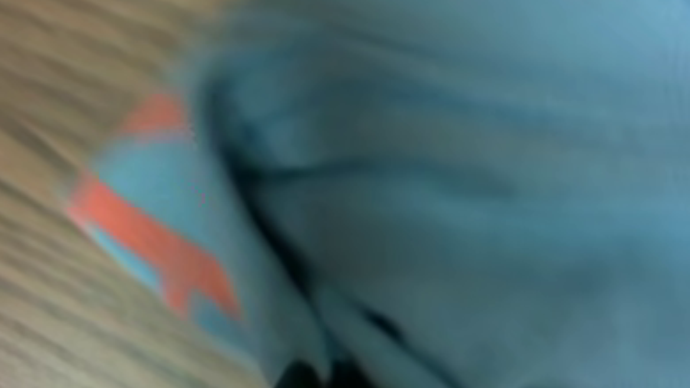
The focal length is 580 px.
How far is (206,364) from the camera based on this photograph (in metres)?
0.142

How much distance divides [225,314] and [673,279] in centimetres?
9.2

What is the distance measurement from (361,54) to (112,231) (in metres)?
0.070

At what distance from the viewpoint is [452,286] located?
0.372 ft

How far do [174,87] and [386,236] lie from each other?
5.6 cm

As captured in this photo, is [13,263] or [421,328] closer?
[421,328]

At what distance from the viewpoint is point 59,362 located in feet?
0.460

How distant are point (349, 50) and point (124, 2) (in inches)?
2.10

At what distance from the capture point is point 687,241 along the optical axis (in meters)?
0.118

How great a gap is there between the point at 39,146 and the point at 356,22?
0.258 ft

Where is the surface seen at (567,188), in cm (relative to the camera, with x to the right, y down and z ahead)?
(4.4, -0.1, 11.5)

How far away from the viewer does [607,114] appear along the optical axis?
0.380ft

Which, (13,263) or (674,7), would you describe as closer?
(674,7)

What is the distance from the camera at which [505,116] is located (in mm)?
115

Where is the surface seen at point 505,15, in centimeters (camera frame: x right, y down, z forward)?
(3.2, -3.6, 11.5)

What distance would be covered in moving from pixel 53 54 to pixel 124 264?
51 mm

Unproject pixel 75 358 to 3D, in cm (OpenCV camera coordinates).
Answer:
(-6.7, 4.1, 14.0)

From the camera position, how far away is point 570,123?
4.54 inches

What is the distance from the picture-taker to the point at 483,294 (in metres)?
0.114

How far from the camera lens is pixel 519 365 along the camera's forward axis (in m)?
0.114
